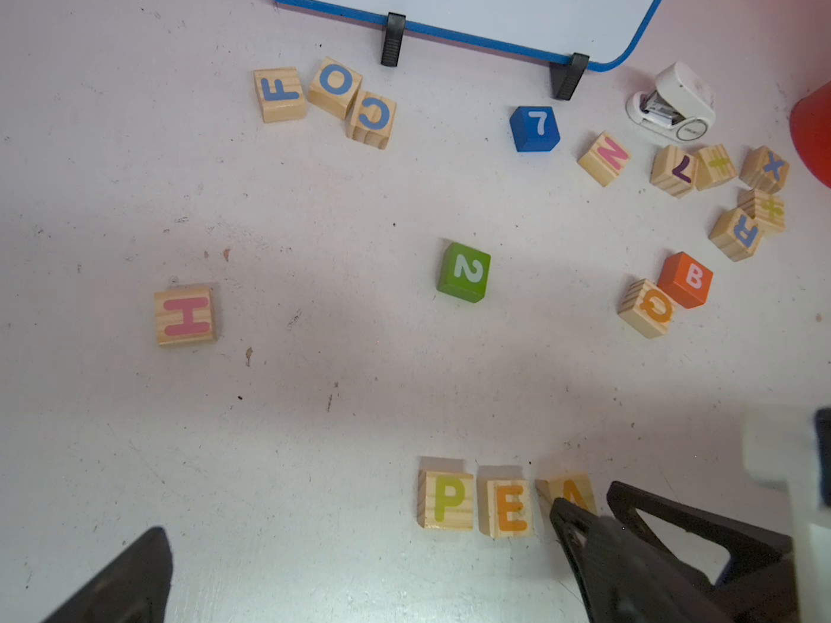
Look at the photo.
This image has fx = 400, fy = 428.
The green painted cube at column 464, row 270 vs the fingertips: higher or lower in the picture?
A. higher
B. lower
A
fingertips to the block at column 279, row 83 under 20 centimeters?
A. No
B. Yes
A
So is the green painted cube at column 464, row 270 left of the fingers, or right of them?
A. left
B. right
B
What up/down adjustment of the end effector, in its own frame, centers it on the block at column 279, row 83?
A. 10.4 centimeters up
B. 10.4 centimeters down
A
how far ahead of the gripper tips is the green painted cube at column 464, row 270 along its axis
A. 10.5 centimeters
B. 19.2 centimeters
B
